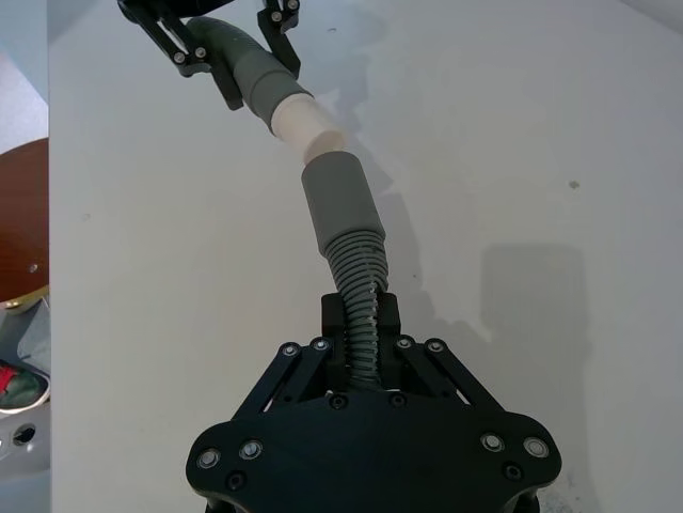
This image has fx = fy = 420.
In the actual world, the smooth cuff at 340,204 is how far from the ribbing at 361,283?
Best guess: 37 mm.

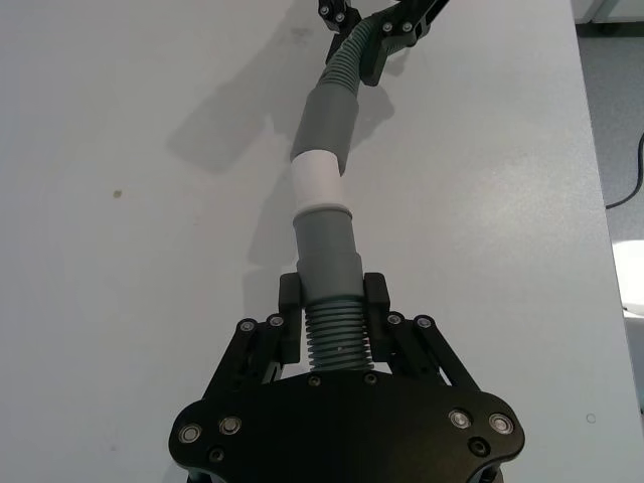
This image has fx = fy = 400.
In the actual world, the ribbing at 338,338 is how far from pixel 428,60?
Best guess: 232 mm.

